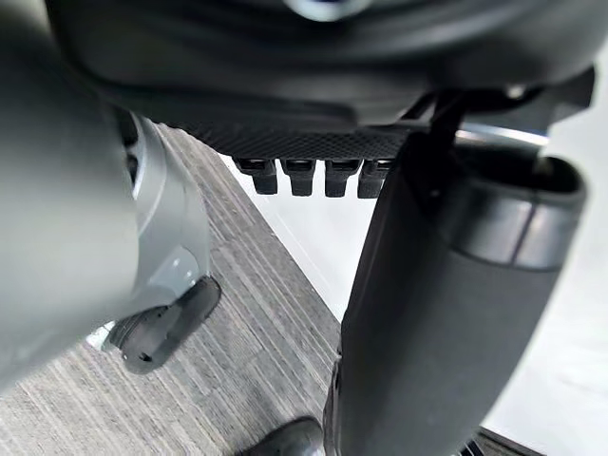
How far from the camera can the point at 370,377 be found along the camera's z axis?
0.169ft

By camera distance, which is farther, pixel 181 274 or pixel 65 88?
pixel 181 274

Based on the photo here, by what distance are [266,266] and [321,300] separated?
5.36 inches

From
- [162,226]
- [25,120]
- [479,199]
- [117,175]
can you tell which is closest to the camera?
[479,199]

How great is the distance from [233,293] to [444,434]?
1.764 feet

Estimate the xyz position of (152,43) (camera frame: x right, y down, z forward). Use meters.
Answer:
(-0.024, -0.029, 0.041)

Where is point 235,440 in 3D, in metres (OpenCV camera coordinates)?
(-0.151, 0.356, 0.510)

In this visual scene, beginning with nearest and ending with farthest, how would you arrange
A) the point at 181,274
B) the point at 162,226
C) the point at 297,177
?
1. the point at 297,177
2. the point at 162,226
3. the point at 181,274

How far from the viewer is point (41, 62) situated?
2.54 inches

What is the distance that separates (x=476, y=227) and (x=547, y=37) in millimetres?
29

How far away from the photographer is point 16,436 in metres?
0.425

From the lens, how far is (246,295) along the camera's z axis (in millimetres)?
556

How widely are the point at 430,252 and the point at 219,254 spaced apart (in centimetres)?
55.8

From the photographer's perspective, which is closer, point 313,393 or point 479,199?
point 479,199

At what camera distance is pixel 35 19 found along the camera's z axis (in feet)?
0.200

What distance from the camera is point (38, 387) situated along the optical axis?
446 mm

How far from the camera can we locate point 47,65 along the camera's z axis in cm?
6.6

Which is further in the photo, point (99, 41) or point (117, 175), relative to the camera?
point (117, 175)

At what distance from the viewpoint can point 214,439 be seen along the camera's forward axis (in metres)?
0.502

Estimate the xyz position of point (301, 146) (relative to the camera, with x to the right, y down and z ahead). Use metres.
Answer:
(-0.005, -0.026, 0.078)

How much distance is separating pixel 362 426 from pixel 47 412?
63.7 centimetres

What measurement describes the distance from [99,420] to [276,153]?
60.8 centimetres

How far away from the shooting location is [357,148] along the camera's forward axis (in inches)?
2.99
